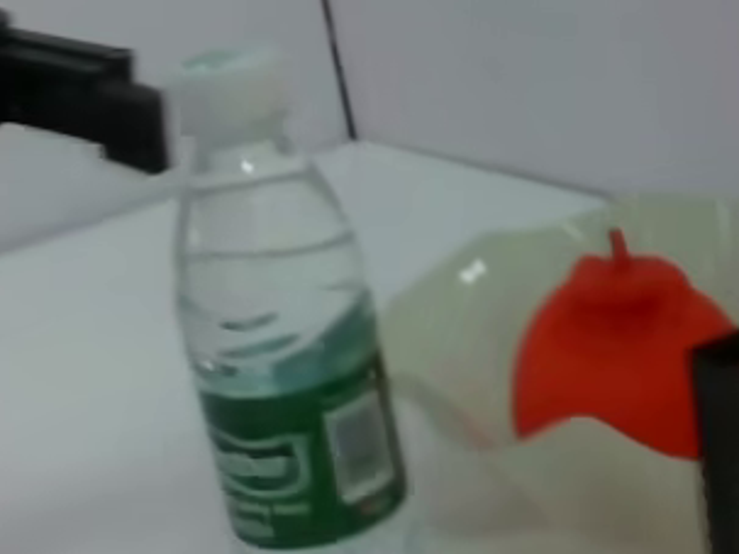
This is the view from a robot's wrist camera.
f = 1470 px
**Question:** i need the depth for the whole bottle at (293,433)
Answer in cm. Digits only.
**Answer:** 43.9

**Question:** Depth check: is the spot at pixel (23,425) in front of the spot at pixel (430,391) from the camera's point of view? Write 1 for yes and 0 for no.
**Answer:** 0

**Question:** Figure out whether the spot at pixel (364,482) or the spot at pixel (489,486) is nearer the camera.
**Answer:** spot at pixel (364,482)

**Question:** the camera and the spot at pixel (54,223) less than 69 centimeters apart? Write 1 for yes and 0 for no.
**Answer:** 0

